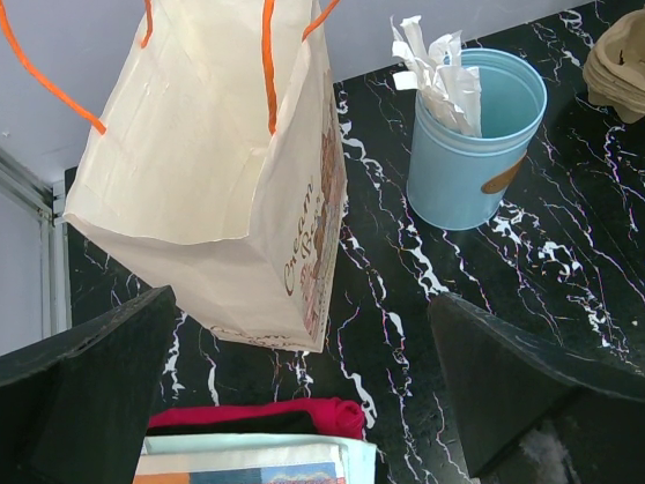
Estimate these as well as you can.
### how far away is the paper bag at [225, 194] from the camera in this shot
47.3 cm

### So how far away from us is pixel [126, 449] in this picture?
11.1 cm

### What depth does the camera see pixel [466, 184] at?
42.0 cm

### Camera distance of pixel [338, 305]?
47.9 cm

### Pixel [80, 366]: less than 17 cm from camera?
Yep

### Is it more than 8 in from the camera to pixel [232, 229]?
Yep

